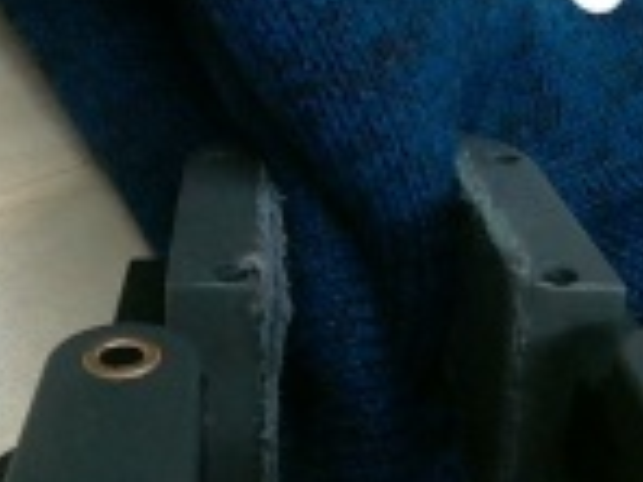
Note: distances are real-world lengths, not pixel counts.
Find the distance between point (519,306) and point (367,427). Straight line: 2.4 centimetres.
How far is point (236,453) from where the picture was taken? Estimated at 7.8 centimetres.
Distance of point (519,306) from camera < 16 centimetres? Yes.
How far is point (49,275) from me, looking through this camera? Roughly 11.3 centimetres.
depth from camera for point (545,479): That's 8.1 centimetres.
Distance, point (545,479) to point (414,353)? They're about 1.8 centimetres apart.
